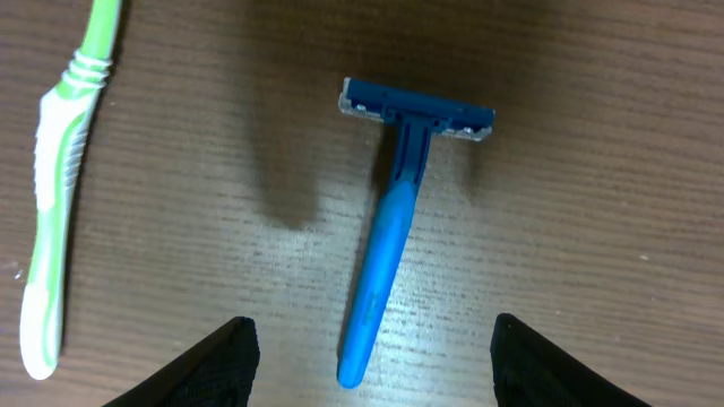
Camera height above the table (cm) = 11.2
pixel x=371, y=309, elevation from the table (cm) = 1.6
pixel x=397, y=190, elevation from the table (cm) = 1.8
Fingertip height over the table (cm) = 3.7
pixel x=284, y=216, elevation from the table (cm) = 0.0
